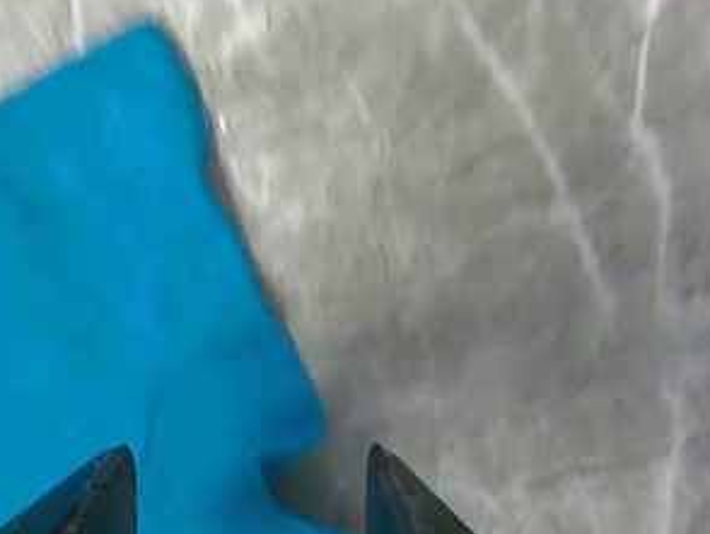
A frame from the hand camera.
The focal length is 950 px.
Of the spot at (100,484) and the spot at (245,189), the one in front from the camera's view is the spot at (100,484).
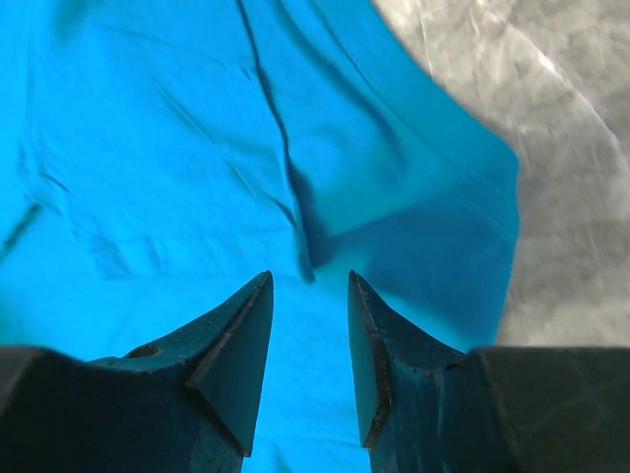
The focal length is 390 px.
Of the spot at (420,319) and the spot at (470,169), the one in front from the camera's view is the spot at (470,169).
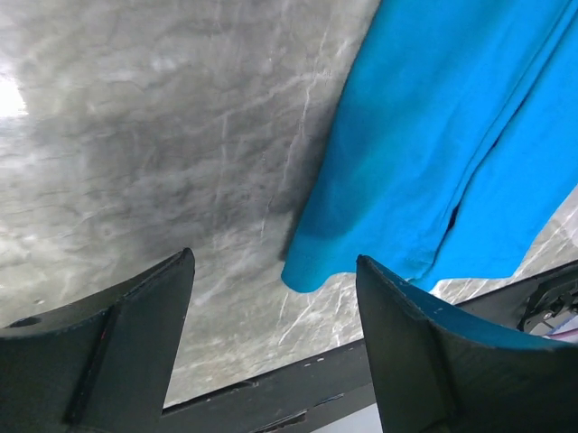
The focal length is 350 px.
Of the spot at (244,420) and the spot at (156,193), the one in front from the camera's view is the spot at (156,193).
